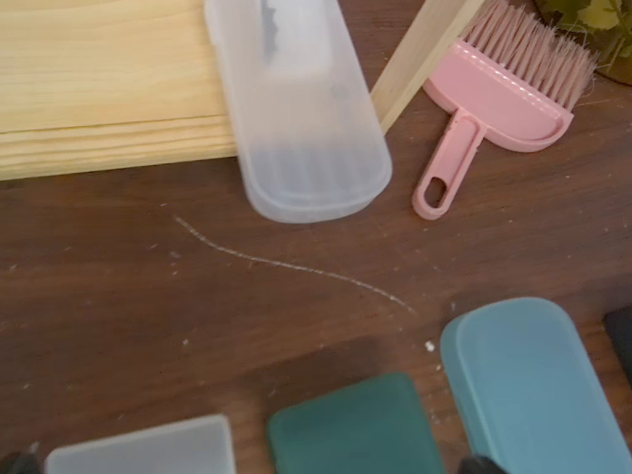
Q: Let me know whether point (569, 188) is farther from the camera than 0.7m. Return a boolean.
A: false
